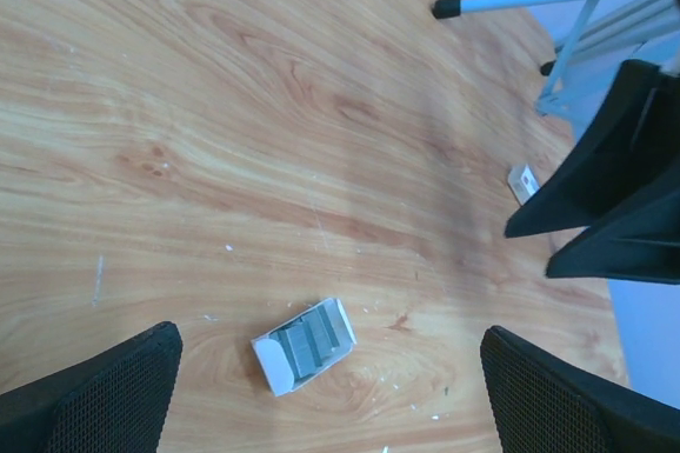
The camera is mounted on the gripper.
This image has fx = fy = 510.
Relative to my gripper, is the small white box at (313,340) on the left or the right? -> Left
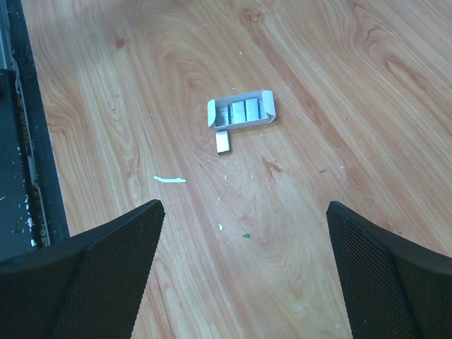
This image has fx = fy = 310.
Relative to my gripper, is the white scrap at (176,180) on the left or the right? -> Left
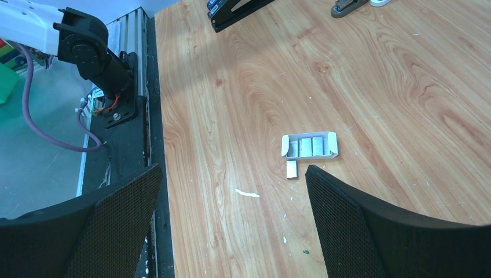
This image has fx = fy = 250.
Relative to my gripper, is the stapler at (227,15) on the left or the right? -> Left
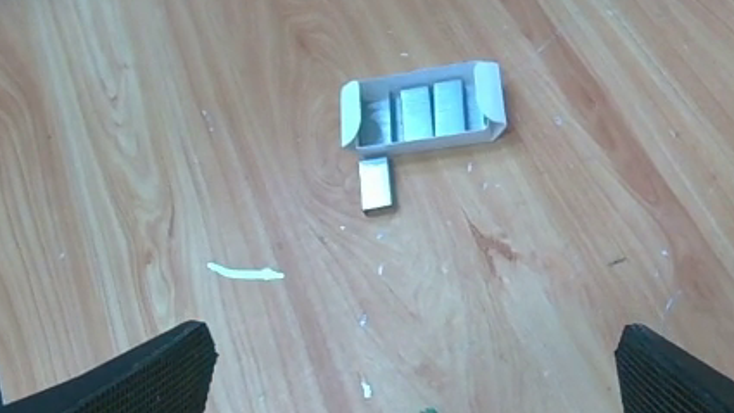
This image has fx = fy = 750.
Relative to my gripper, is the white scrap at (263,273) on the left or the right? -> Left
